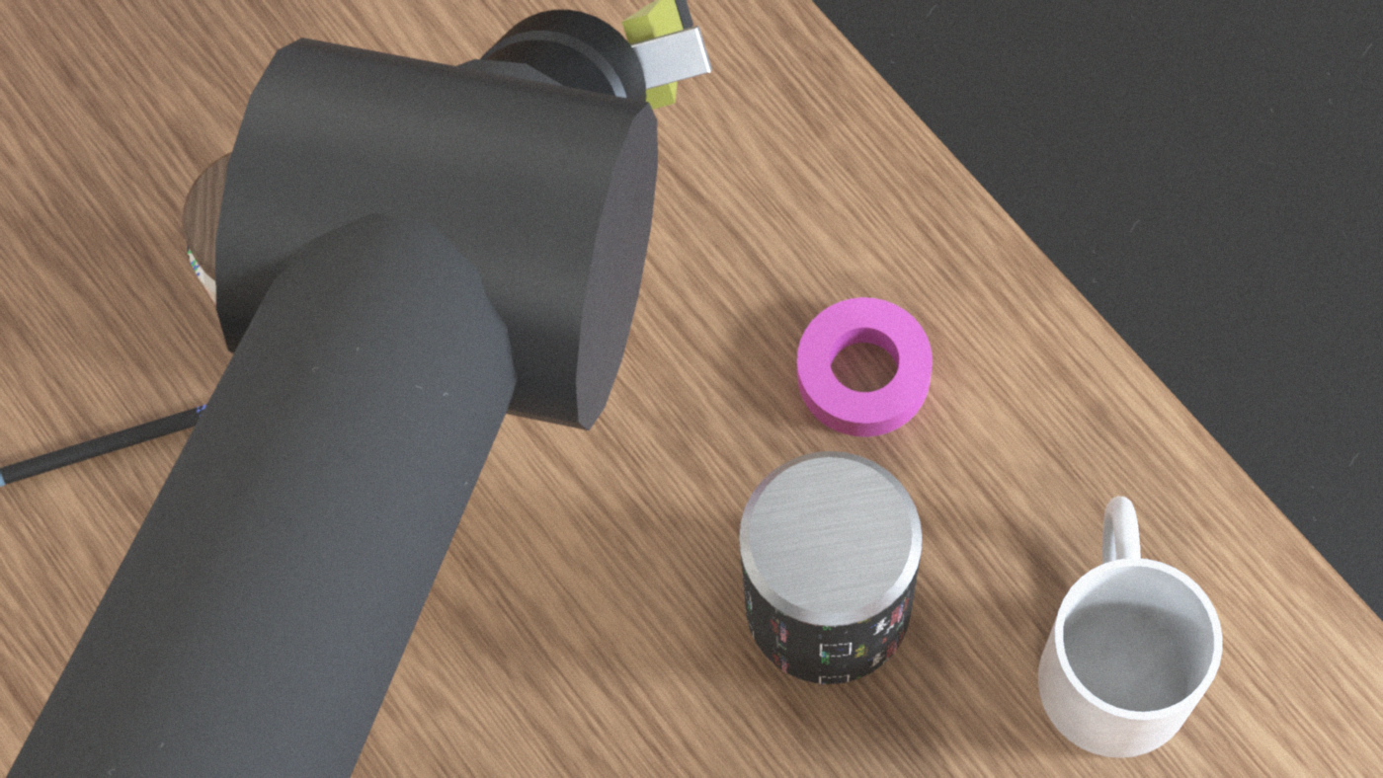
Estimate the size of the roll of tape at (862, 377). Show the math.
Real span: about 6.5 cm
Edge pixels: (858, 436), (869, 298)
Span in the image = sqrt((869 - 858)^2 + (436 - 298)^2) = 138 px
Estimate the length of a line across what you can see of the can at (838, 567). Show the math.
Real span: about 7.1 cm
Edge pixels: (742, 567), (918, 567)
Span in the image = 918 - 742 = 176 px
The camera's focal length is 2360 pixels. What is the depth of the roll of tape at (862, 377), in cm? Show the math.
Distance = focal length * real span / span in the image = 2360 * 6.5 / 138 = 111.2 cm
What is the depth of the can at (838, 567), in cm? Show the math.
Distance = focal length * real span / span in the image = 2360 * 7.1 / 176 = 95.2 cm
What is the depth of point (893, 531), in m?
0.954
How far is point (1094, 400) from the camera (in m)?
1.086
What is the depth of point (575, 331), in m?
0.666
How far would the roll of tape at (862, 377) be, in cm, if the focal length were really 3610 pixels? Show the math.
Distance = focal length * real span / span in the image = 3610 * 6.5 / 138 = 170.0 cm
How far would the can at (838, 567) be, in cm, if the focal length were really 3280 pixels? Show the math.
Distance = focal length * real span / span in the image = 3280 * 7.1 / 176 = 132.3 cm
